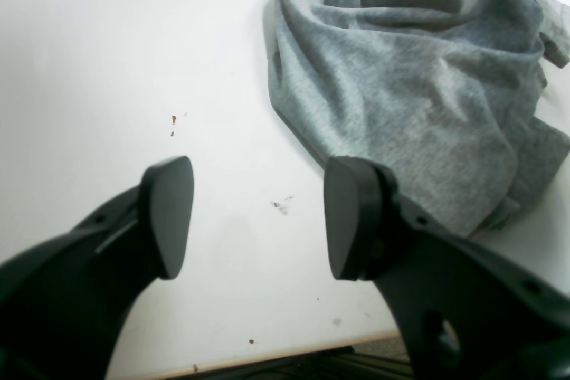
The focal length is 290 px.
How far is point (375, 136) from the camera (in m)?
0.230
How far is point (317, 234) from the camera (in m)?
0.202
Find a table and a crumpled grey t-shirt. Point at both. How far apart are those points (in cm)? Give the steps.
Table: pixel (54, 131), depth ≈ 25.9 cm
Crumpled grey t-shirt: pixel (413, 106), depth ≈ 22.6 cm
Difference across the image ≈ 30.9 cm
Depth difference = 25.9 - 22.6 = 3.3 cm
Straight-line distance = sqrt(difference across the image^2 + depth difference^2) = sqrt(30.9^2 + 3.3^2) = 31.1 cm
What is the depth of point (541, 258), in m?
0.195
